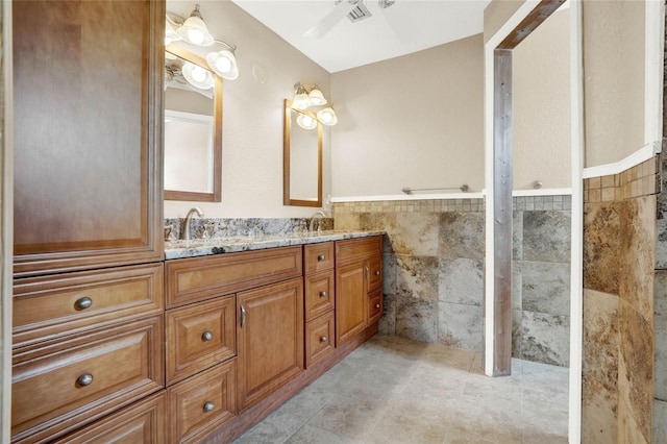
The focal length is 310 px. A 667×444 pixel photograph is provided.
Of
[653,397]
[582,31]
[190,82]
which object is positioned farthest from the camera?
[190,82]

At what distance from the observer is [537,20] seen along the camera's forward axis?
5.78ft

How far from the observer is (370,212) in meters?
2.99

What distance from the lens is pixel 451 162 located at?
2.64 m

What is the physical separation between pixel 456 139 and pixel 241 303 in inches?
85.9

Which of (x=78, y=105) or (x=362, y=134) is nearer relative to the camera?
(x=78, y=105)

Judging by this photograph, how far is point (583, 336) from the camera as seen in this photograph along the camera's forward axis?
133 cm

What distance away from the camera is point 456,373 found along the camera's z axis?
2166 millimetres

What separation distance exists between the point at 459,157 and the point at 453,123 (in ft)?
0.98

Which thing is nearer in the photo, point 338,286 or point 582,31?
point 582,31

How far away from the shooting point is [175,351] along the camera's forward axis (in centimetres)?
117

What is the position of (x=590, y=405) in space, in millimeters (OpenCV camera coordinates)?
(1074, 769, 1280)

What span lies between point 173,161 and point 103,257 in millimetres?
999

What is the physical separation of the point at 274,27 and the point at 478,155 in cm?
195

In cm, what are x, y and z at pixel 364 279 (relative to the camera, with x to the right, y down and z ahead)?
(25, 48, 253)

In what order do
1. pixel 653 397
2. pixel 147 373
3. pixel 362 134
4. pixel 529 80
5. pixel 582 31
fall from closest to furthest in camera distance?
1. pixel 653 397
2. pixel 147 373
3. pixel 582 31
4. pixel 529 80
5. pixel 362 134

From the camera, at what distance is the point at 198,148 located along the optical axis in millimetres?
1932

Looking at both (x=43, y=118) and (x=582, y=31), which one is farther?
(x=582, y=31)

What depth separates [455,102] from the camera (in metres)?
2.61

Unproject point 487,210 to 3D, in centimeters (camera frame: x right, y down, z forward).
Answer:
(107, -8, 214)

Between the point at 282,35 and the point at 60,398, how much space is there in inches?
106

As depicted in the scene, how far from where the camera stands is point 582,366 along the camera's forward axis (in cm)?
133

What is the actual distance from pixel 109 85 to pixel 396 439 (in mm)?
1908
